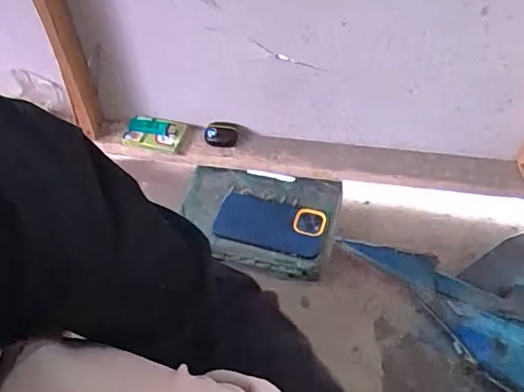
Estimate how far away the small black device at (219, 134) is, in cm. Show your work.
Edge pixels: (204, 134), (238, 134)
Actual size parallel to the image plane ≈ 5.6 cm
Apparent size = 238 − 204 = 34 px
Focal length ≈ 530 px
Distance = focal length × actual size / apparent size = 530 × 5.6 / 34 = 87.3 cm
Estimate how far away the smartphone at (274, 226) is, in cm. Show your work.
Edge pixels: (218, 212), (323, 238)
Actual size parallel to the image plane ≈ 16.6 cm
Apparent size = √((323 − 218)² + (238 − 212)²) = 108 px
Distance = focal length × actual size / apparent size = 530 × 16.6 / 108 = 81.5 cm
